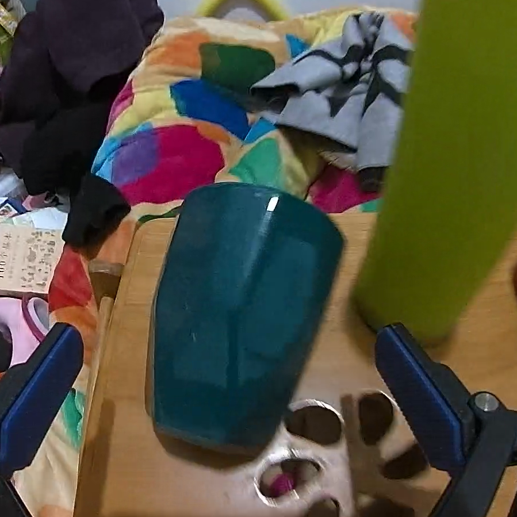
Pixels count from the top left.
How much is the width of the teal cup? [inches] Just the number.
2.3
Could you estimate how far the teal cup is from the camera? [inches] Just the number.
4.3
